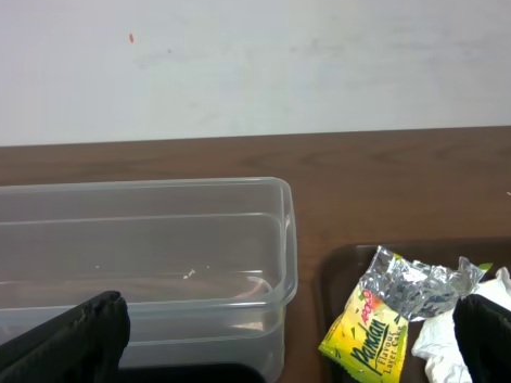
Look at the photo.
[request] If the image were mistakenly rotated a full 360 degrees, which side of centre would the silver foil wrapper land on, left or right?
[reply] right
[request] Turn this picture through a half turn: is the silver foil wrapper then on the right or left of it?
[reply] left
